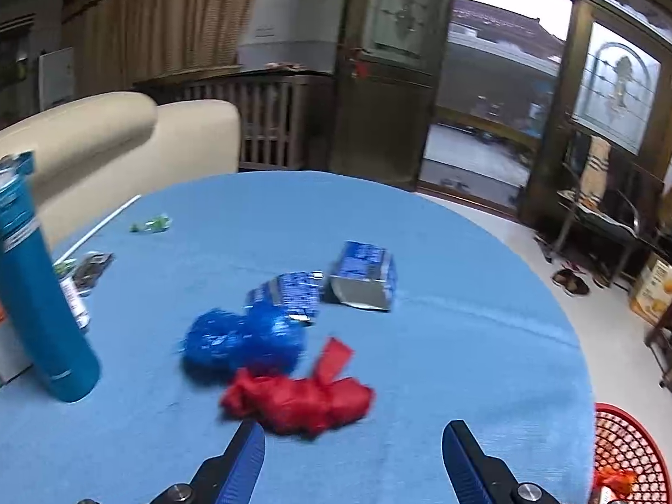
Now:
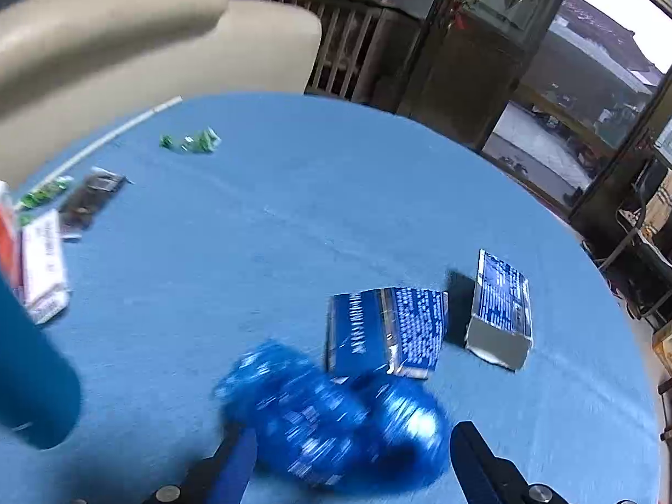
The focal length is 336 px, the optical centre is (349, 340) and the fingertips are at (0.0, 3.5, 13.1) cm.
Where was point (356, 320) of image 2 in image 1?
[259, 299]
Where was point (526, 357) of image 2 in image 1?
[391, 298]
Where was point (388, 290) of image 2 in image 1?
[277, 277]
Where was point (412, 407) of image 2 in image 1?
[277, 319]
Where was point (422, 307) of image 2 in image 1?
[300, 281]
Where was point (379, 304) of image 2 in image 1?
[272, 287]
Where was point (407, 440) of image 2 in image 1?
[274, 335]
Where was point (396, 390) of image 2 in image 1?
[269, 314]
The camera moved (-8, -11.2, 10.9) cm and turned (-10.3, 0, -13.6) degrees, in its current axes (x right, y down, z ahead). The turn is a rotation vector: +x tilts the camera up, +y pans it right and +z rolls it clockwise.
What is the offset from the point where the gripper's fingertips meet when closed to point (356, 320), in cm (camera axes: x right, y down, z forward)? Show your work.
Same point in image 1: (259, 299)
Lens distortion: small
Corrected for the turn = (259, 299) rotated by (10.3, 0, 13.6) degrees = (275, 215)
Disparity in y = 215 - 320 = -105 px
Pixels from centre = 215 - 340 = -125 px
Depth = (focal length × move down - pixels from centre × move ahead) / disparity = (336 × (-11.2) - (-125) × 10.9) / (-105) = (-3763.2 - (-1362.5)) / (-105) = -2400.7 / (-105) = 22.9 cm
Right of the camera = (x - centre x) × depth / focal length = (356 - 349) × 22.9 / 336 = 0.5 cm
Down from the camera = (y - centre y) × depth / focal length = (320 - 340) × 22.9 / 336 = -1.4 cm
Offset = (right, down, depth) - fingertips = (0.5, -1.4, 22.9) - (0.0, 3.5, 13.1) = (0.5, -4.9, 9.8) cm
Would the fingertips close on that exact spot? no
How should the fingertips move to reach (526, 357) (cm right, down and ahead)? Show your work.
Same point in image 1: (391, 298)
Lens distortion: too large to triangulate
Depth by eye ≈ 24.2 cm
Right of the camera ≈ 14.1 cm
Down from the camera ≈ 1.4 cm
Offset = (right, down, depth) - fingertips = (14.1, 1.4, 24.2) - (0.0, 3.5, 13.1) = (14.1, -2.1, 11.1) cm
Would the fingertips close on that exact spot? no
